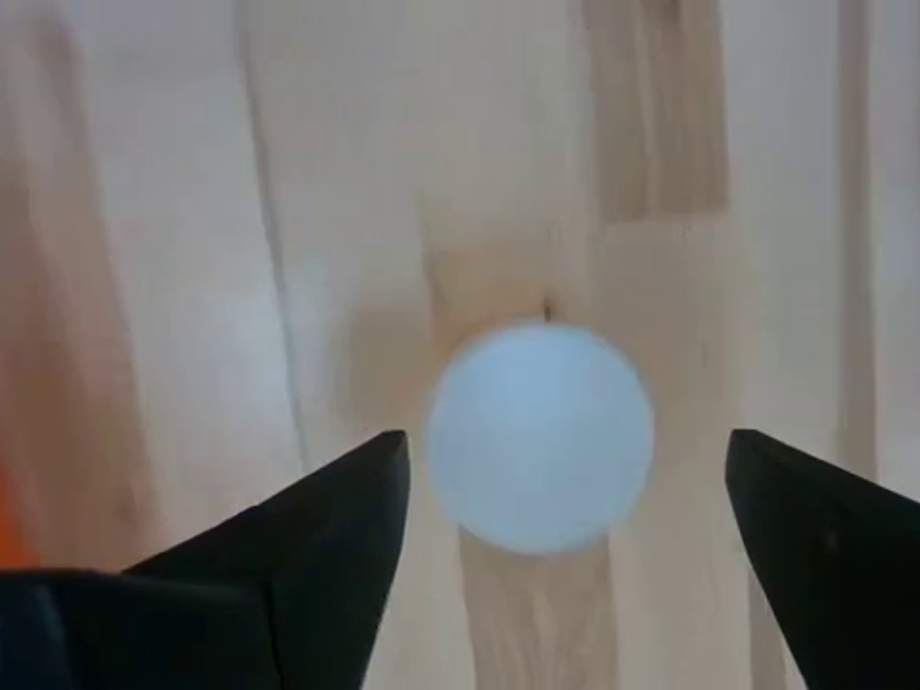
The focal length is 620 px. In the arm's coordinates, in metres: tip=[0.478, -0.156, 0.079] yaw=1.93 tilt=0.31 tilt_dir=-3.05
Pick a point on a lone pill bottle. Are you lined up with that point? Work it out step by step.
Lone pill bottle: pixel (539, 439)
Spot straight below the gripper: (565, 445)
Gap right in the picture ~ -0.005 m
Gap up in the picture ~ 0.001 m
Picture right, in the arm's axes = (cos(yaw), sin(yaw)) = (cos(1.93), sin(1.93)) = (-0.352, 0.936)
Picture up, in the arm's axes = (-sin(yaw), cos(yaw)) = (-0.936, -0.352)
Move = gap right * picture right + gap up * picture up = -0.005 * (-0.352, 0.936) + 0.001 * (-0.936, -0.352) = (0.001, -0.005) m
New position = tip + move = (0.478, -0.156) + (0.001, -0.005) = (0.479, -0.161) m
Length of the move = sqrt(0.001**2 + (-0.005)**2) = 0.005 m
Lined up (within 0.02 m)? 0.005 < 0.02, so yes
